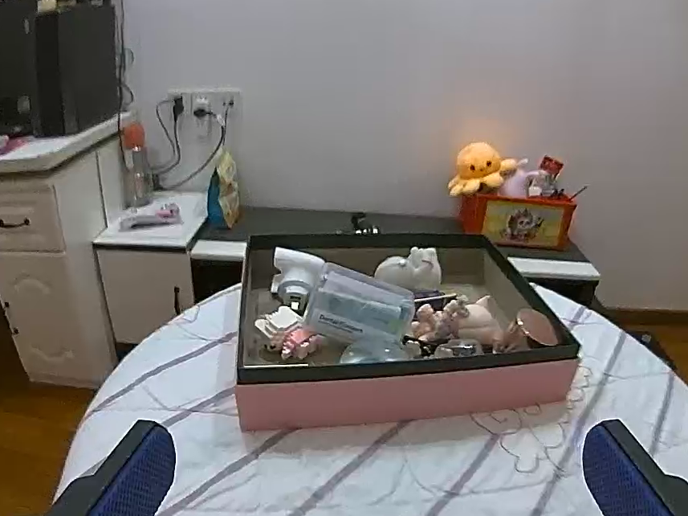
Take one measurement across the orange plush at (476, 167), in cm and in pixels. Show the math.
Actual size: about 18.0 cm
Opposite edges: (456, 171), (514, 160)
Size in pixels = sqrt((514 - 456)^2 + (171 - 160)^2) = 59 px
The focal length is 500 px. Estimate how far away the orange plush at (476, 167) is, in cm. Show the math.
Depth = focal length * actual size / size in pixels = 500 * 18.0 / 59 = 152.5 cm
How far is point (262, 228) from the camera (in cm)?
146.0
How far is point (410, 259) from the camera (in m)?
0.539
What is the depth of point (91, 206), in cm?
122.9
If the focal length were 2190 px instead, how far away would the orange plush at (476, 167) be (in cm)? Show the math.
Depth = focal length * actual size / size in pixels = 2190 * 18.0 / 59 = 668.1 cm
